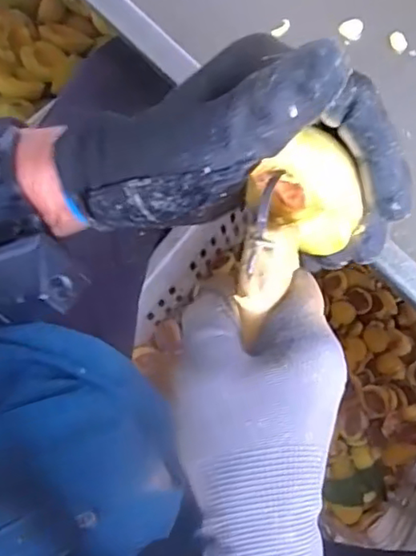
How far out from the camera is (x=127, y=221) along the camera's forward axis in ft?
0.927

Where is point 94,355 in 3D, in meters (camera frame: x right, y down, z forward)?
(-0.080, 0.059, 0.459)

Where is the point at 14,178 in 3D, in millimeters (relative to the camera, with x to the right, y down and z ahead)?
(-82, -43, 281)

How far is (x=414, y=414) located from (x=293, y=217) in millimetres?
427

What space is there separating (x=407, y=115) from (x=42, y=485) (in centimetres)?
37.7

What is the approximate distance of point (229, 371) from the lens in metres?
0.234

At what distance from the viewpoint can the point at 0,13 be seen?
2.867 feet

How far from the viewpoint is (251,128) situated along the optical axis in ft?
0.715

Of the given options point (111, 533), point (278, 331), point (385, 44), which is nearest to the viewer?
point (278, 331)

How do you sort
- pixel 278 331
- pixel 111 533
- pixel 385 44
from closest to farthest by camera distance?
pixel 278 331 → pixel 111 533 → pixel 385 44

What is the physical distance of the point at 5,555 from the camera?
0.264 m

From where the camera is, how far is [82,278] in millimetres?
499

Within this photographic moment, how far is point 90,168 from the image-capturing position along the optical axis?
273mm

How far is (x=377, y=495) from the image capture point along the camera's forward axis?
0.607 m

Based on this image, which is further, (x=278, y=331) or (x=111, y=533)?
(x=111, y=533)

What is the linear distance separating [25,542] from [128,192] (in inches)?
6.27

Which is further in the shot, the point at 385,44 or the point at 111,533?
the point at 385,44

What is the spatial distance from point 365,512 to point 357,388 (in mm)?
133

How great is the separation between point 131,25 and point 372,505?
1.676 feet

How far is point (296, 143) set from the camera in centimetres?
23.5

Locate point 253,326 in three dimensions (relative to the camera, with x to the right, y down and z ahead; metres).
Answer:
(0.021, 0.021, 0.249)

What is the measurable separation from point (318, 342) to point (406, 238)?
23.7 centimetres
